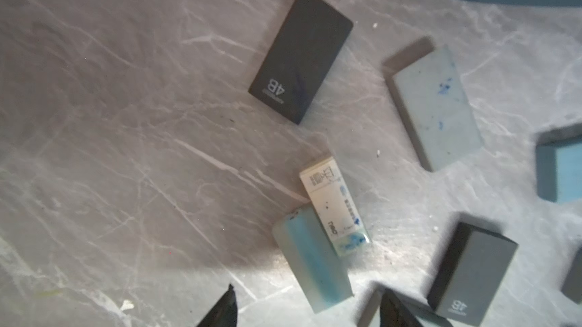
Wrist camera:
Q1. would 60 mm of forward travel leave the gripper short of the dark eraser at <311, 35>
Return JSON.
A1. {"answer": false}

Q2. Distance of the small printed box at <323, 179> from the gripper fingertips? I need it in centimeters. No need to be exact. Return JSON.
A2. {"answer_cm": 5}

